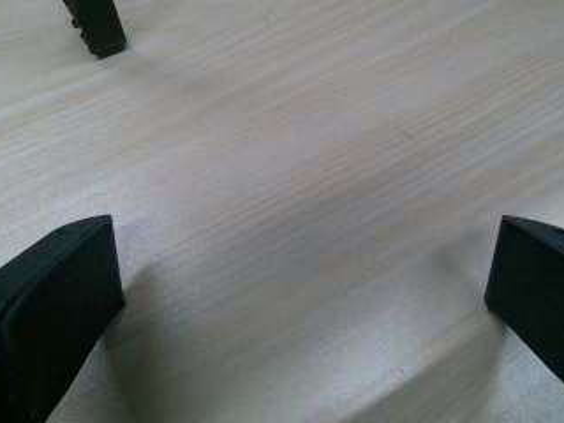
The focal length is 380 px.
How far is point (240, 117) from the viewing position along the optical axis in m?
0.12

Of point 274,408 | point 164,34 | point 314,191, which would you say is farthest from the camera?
point 164,34

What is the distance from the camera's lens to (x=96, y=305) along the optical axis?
0.239 feet

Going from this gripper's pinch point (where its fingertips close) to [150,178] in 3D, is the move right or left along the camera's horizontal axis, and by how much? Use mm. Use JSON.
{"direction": "left", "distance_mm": 45}

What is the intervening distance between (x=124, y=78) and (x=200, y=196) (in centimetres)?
5.4

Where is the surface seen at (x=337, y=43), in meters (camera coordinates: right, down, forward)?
(0.020, -0.061, 0.139)

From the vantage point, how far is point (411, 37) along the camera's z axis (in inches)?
5.57

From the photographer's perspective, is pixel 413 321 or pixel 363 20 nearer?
pixel 413 321

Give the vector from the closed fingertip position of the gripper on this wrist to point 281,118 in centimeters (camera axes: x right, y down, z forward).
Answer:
(-0.6, -3.7, 1.0)

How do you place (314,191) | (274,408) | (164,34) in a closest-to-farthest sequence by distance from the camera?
(274,408) → (314,191) → (164,34)

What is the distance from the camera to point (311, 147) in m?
0.12

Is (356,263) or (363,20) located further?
(363,20)

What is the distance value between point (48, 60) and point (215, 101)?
6.3cm

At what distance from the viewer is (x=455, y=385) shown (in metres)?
0.09

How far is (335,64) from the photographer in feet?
0.44

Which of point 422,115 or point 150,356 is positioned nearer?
point 150,356

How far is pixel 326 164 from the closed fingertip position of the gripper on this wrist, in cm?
2.3

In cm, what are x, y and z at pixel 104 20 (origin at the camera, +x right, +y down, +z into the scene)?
(-5.8, -6.3, 12.3)

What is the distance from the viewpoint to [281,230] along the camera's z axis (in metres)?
0.11

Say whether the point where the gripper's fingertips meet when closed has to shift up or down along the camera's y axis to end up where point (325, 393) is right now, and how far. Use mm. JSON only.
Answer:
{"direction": "down", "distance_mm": 35}

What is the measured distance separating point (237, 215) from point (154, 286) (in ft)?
0.10

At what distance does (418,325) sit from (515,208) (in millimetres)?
47

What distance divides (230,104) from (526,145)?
9.5cm

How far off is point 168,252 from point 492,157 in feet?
0.33

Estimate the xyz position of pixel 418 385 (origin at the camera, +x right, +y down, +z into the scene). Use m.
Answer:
(0.032, 0.041, 0.091)

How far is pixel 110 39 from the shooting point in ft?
0.42

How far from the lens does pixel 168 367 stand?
0.09m
